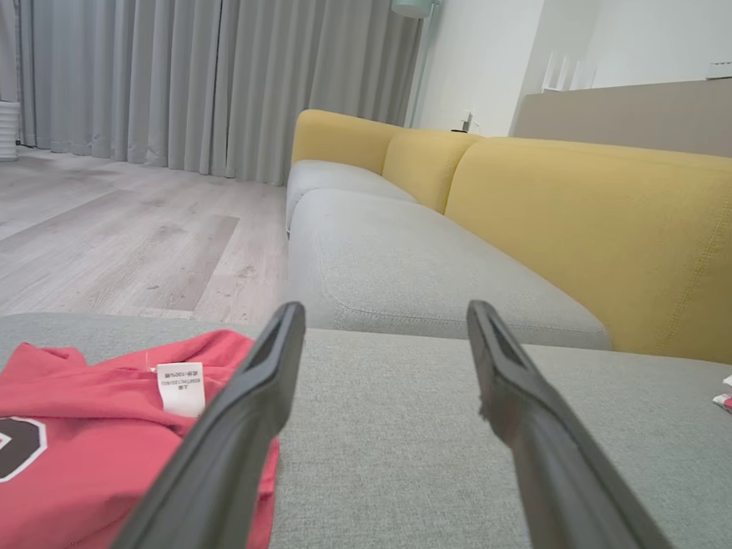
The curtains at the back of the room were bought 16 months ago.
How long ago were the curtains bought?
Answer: 16 months ago
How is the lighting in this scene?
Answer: The scene is bright and evenly lit, with soft shadows.
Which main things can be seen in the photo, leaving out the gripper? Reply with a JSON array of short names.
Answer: ["sofa", "red garment", "curtains", "wooden floor", "wall"]
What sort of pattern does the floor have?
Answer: The floor has a pale wood-grain pattern laid out in planks.
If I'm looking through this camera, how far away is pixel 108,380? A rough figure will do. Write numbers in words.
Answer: Twenty-five centimetres.
